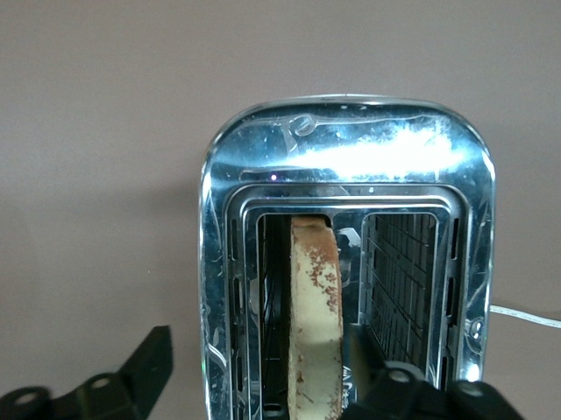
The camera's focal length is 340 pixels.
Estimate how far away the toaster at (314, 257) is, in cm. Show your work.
Real size ≈ 14.7 cm
Opposite edges: (199, 257), (491, 257)
Size in pixels = 491 - 199 = 292 px
Distance = focal length × real size / size in pixels = 340 × 14.7 / 292 = 17.1 cm
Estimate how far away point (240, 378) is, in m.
0.185
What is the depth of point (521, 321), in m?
0.362
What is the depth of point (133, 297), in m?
0.365
